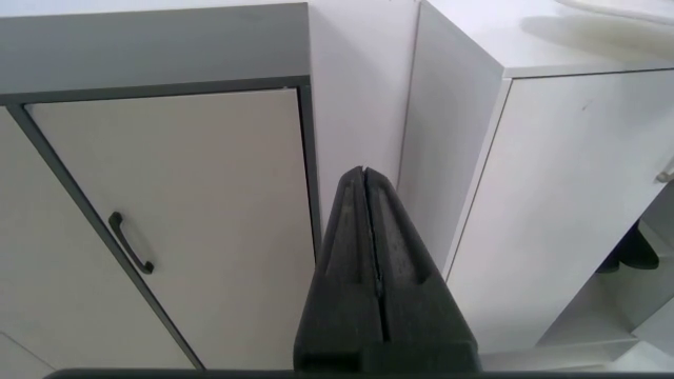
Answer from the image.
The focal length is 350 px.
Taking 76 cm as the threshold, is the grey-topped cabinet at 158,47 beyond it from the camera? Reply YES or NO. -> NO.
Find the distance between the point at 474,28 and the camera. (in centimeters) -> It's about 35.0 cm away.
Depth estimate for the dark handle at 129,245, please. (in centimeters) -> Roughly 38.4 cm from the viewpoint.
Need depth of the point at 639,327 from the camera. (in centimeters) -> About 70.0 cm from the camera.
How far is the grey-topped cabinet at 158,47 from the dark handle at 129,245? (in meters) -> About 0.210 m apart.
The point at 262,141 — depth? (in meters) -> About 0.309 m.
